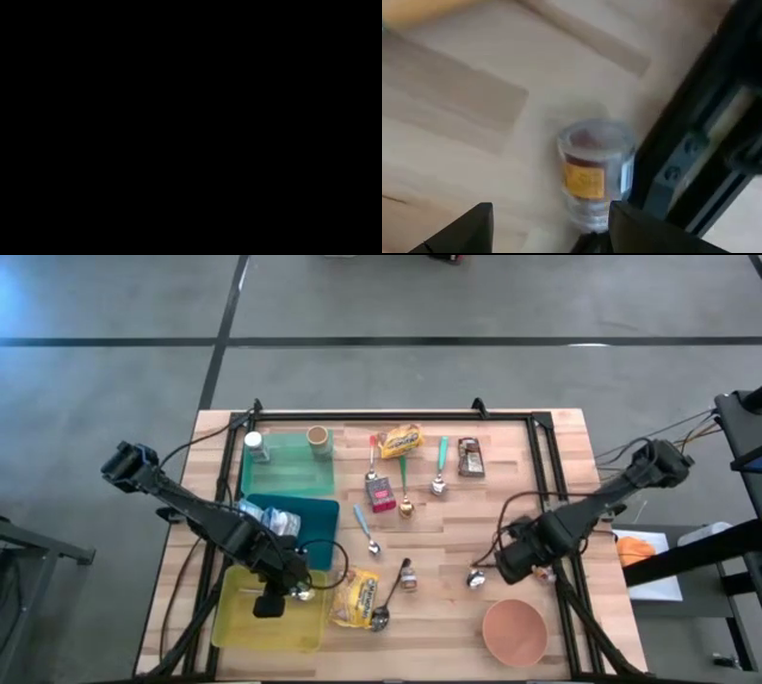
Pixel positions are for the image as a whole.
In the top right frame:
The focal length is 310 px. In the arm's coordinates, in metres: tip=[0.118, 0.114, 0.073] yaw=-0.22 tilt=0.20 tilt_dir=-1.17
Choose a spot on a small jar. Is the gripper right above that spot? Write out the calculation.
Small jar: at (596, 177)
Where the gripper would land: (528, 122)
Error right in the picture: about 0.032 m
Error up in the picture: about -0.019 m
Picture right, in the arm's axes = (cos(yaw), sin(yaw)) = (cos(-0.22), sin(-0.22)) = (0.976, -0.218)
Picture up, in the arm's axes = (-sin(yaw), cos(yaw)) = (0.218, 0.976)
Move = error right * picture right + error up * picture up = 0.032 * (0.976, -0.218) + (-0.019) * (0.218, 0.976) = (0.027, -0.026) m
Goal = tip + move = (0.118, 0.114) + (0.027, -0.026) = (0.145, 0.088) m
Distance to move = sqrt(0.027^2 + (-0.026)^2) = 0.037 m
Lined up (within 0.02 m)? 0.037 >= 0.02, so no
